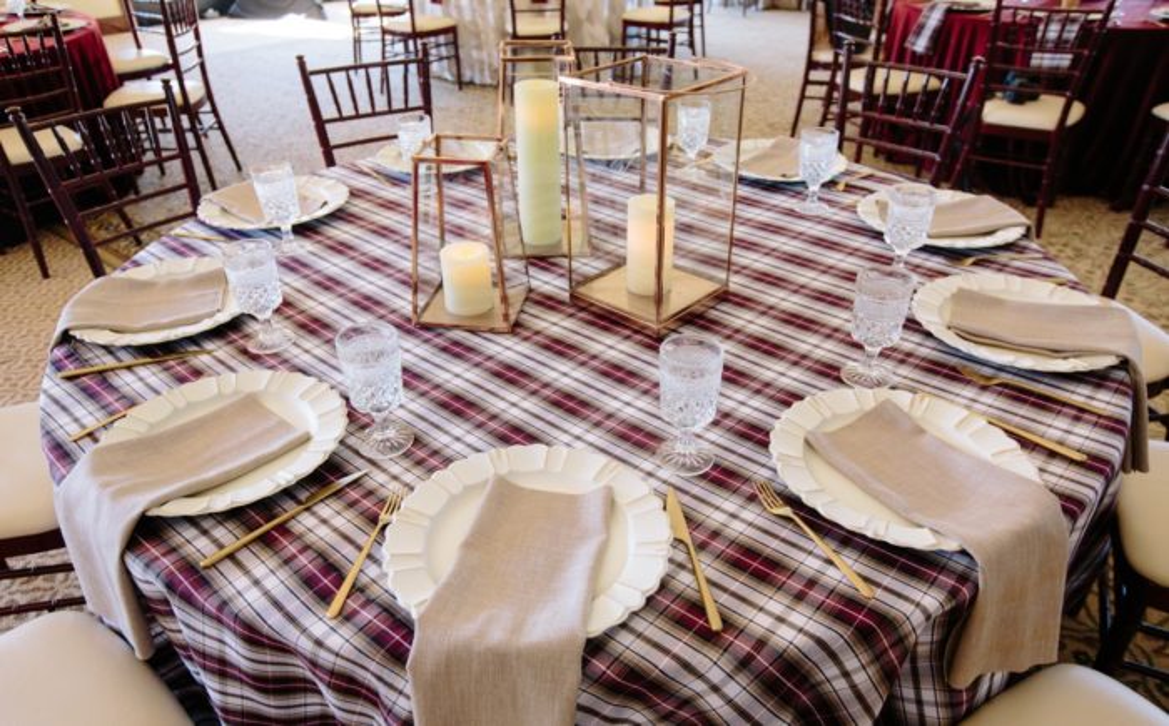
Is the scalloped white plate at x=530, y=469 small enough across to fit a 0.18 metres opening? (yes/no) no
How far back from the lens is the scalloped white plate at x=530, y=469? around 1.24 metres
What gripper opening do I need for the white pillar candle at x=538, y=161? around 0.07 metres
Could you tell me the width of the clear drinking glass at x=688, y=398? around 0.07 metres
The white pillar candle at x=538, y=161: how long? around 0.27 metres
